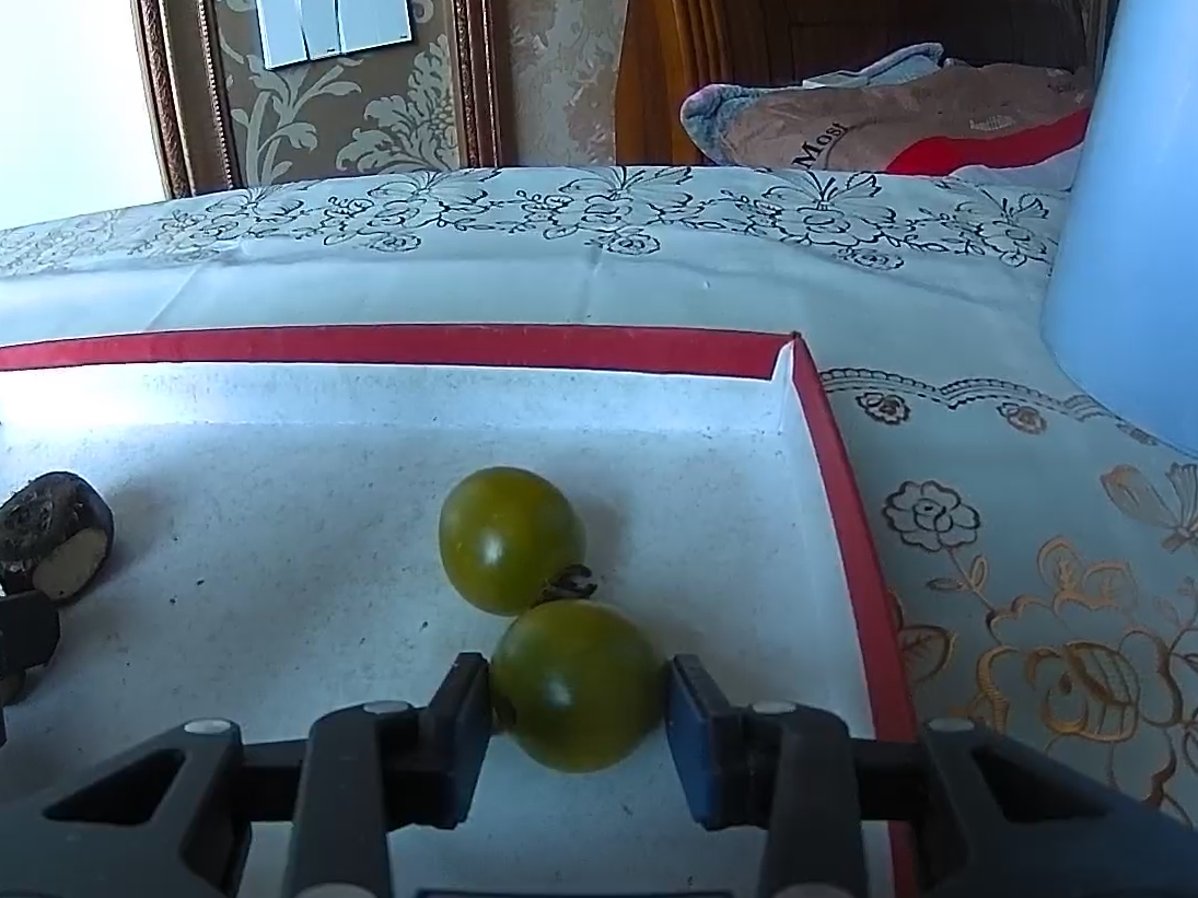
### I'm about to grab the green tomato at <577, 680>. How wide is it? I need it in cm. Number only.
2.9

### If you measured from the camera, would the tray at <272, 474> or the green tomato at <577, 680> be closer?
green tomato

